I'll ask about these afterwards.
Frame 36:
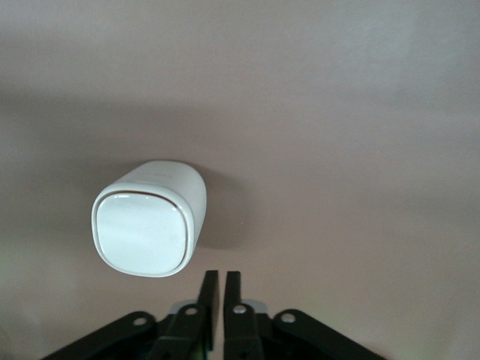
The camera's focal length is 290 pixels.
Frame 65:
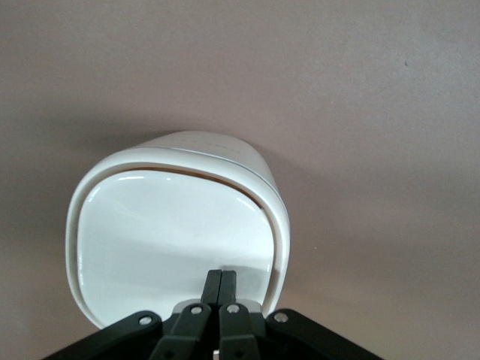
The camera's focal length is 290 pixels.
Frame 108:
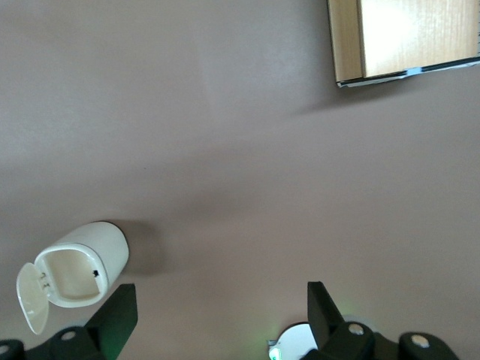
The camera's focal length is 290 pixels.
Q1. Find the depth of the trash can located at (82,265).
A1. around 58.5 cm

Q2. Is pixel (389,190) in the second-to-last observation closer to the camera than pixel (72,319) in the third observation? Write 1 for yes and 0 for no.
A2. 1

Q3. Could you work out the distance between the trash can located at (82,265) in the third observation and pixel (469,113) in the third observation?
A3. around 83.3 cm

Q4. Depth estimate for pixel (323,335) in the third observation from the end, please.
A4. around 9.2 cm

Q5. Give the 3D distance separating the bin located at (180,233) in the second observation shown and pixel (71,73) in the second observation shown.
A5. around 21.1 cm

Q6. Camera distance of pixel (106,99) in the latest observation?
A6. around 58.6 cm

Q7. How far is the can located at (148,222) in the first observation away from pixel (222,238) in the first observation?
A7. around 18.7 cm

